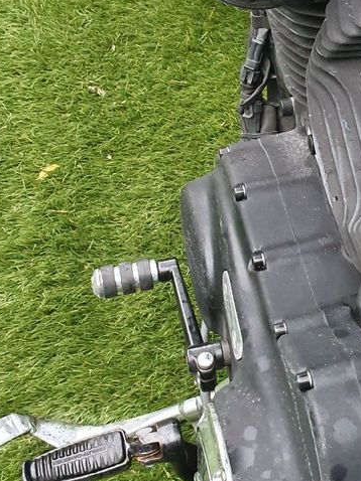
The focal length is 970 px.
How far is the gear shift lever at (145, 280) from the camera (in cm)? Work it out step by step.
Edge pixels: (93, 271), (217, 384)
Actual span ≈ 15.5 cm
Span in pixels = √((217 − 93)² + (384 − 271)²) = 168 px
Distance = focal length × actual span / span in pixels = 970 × 15.5 / 168 = 89.5 cm
